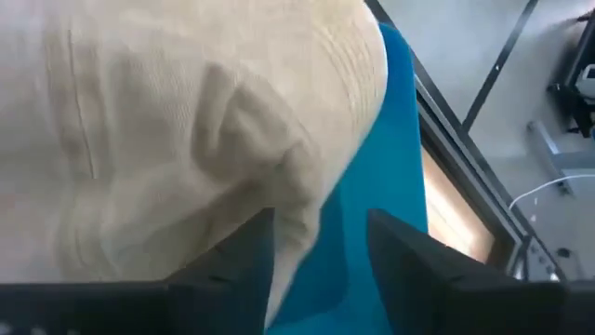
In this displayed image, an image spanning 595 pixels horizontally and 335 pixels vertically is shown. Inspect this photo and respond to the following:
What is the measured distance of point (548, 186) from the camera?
220.1cm

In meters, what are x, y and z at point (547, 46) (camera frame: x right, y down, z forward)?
(1.902, -0.920, 2.256)

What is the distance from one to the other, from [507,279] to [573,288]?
2.7cm

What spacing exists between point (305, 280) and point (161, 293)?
0.626 ft

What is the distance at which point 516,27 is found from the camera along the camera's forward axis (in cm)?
205.5

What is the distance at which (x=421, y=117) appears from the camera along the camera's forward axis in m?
0.251

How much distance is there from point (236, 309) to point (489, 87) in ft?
7.396

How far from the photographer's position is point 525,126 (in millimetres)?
2088

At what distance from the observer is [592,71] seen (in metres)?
2.163

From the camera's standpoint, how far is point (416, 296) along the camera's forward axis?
0.072 meters

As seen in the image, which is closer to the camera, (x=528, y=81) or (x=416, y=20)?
(x=416, y=20)

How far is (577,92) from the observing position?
2219 mm

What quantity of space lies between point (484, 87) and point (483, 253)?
1928 millimetres

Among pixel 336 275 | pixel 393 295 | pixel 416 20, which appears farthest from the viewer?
pixel 416 20

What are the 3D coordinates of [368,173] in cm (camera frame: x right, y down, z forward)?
(5.0, 0.3, 20.5)

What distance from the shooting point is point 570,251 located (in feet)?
7.601

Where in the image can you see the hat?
(167, 121)

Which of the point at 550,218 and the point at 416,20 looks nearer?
the point at 416,20
